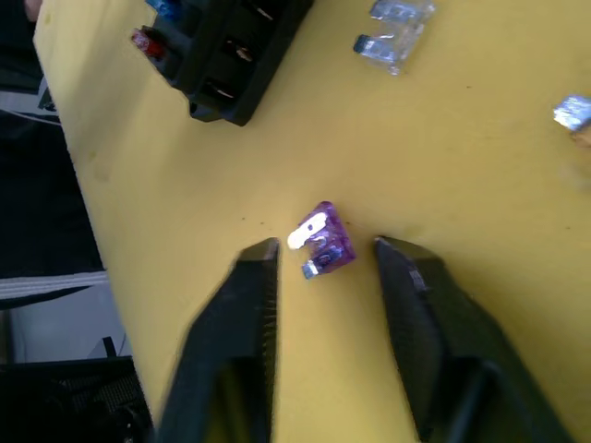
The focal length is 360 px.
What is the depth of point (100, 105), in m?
0.241
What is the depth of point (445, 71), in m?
0.089
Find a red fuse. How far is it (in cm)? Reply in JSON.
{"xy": [152, 48], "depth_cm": 12.2}
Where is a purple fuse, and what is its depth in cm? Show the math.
Pixel: (320, 231)
Endpoints: (306, 217), (333, 270)
Apparent span = sqrt((333 - 306)^2 + (270 - 217)^2) = 59 px
Real span: about 1.8 cm
Depth = focal length * real span / apparent span = 360 * 1.8 / 59 = 11.0 cm
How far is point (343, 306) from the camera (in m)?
0.099
